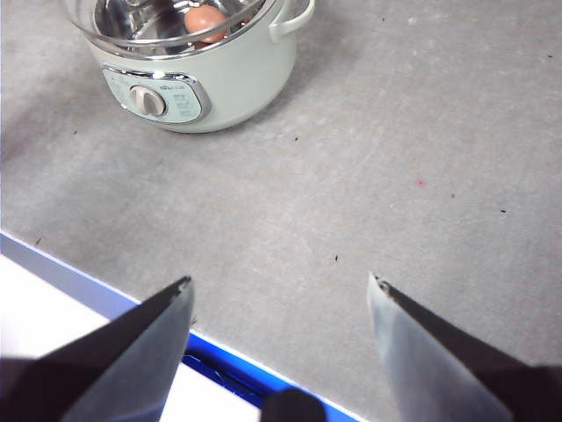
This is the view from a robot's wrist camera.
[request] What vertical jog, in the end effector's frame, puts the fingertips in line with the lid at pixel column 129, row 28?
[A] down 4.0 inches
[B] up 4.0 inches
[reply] [B] up 4.0 inches
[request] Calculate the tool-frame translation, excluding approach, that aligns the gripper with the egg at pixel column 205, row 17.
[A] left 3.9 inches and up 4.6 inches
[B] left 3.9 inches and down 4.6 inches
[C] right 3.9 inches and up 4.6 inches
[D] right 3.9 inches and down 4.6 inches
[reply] [A] left 3.9 inches and up 4.6 inches
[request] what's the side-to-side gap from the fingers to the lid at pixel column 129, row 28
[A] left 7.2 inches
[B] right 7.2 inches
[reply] [A] left 7.2 inches
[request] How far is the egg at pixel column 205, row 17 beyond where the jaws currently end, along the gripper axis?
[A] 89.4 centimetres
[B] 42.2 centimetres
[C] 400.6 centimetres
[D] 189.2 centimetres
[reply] [B] 42.2 centimetres
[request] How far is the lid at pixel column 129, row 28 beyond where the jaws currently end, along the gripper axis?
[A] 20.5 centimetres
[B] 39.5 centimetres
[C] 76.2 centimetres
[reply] [B] 39.5 centimetres
